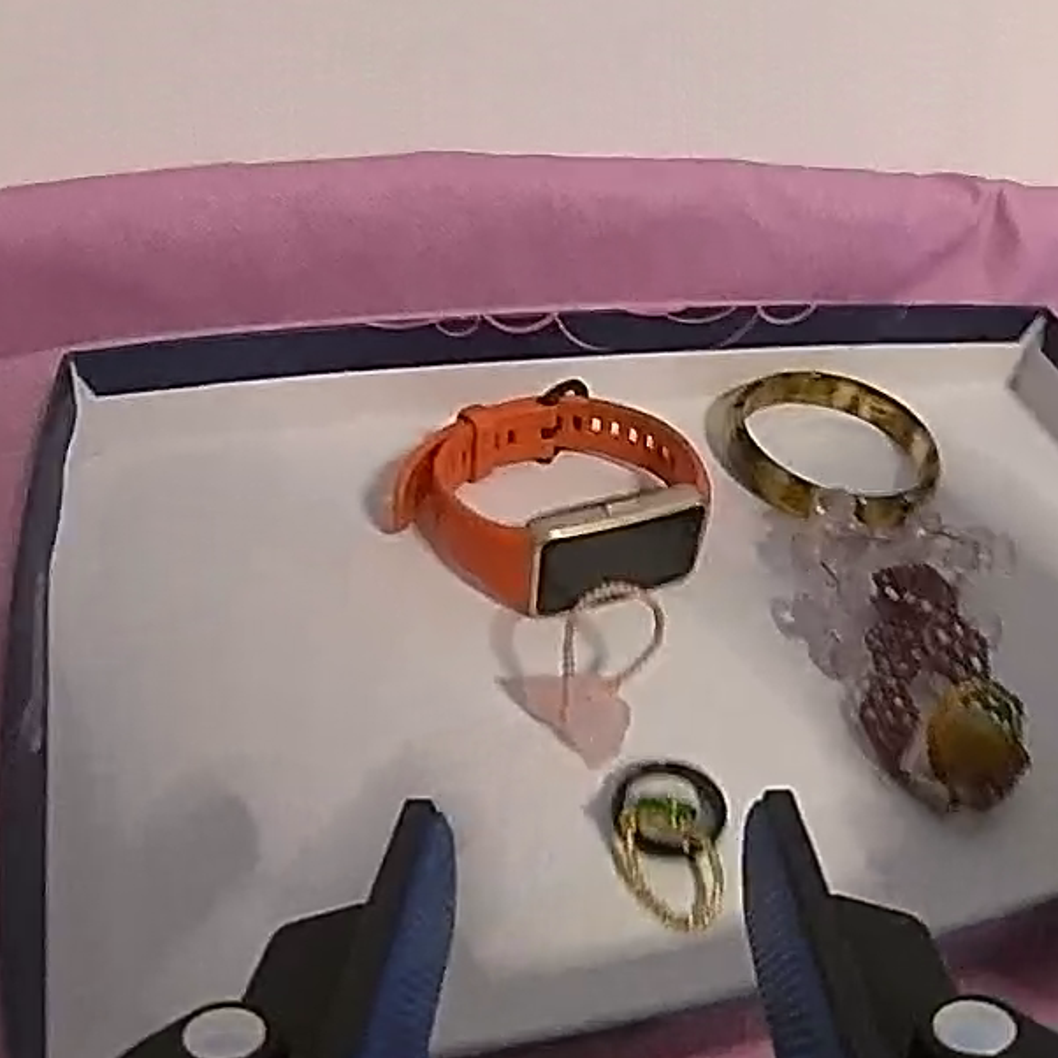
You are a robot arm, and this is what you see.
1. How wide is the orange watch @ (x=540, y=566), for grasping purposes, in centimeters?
6.9 cm
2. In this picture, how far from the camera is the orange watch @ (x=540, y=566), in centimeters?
22.6 cm
